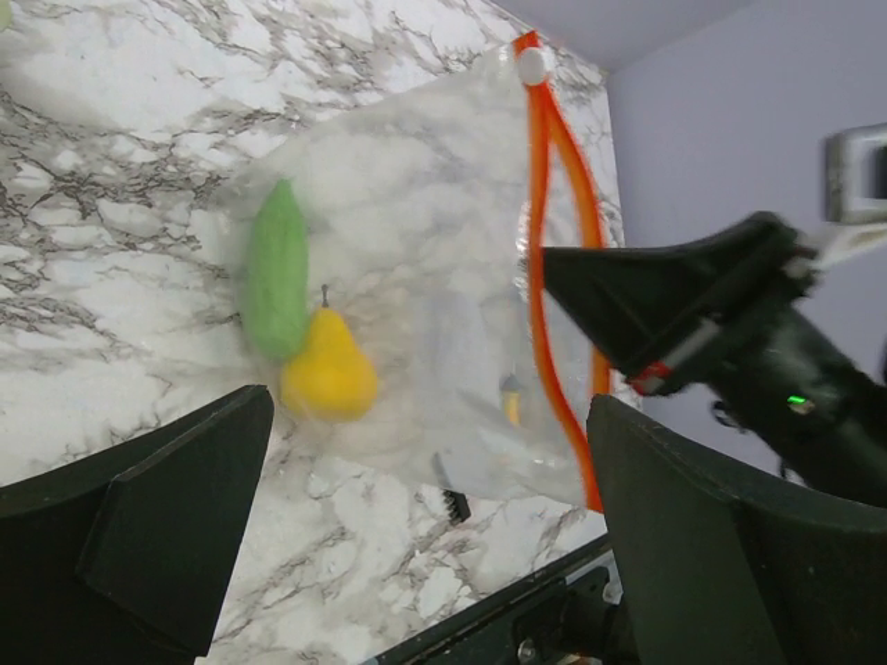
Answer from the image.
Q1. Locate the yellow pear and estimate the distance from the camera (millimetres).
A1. (329, 374), 400 mm

